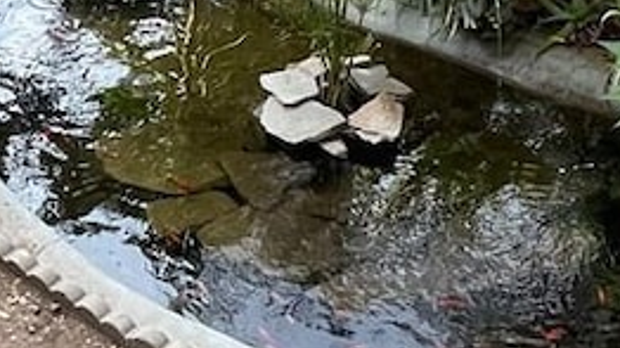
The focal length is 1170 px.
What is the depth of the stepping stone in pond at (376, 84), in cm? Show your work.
Opposite edges: (348, 82), (409, 86)
True span ≈ 20.8 cm
Apparent span = √((409 − 348)² + (86 − 82)²) = 61 px
Distance from the camera = focal length × true span ÷ apparent span = 1170 × 20.8 ÷ 61 = 399.0 cm
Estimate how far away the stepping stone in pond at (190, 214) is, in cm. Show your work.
Opposite edges: (147, 211), (246, 214)
True span ≈ 29.5 cm
Apparent span = √((246 − 147)² + (214 − 211)²) = 99 px
Distance from the camera = focal length × true span ÷ apparent span = 1170 × 29.5 ÷ 99 = 348.6 cm
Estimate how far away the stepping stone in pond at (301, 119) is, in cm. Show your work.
Opposite edges: (257, 120), (345, 126)
True span ≈ 28.1 cm
Apparent span = √((345 − 257)² + (126 − 120)²) = 88 px
Distance from the camera = focal length × true span ÷ apparent span = 1170 × 28.1 ÷ 88 = 373.6 cm
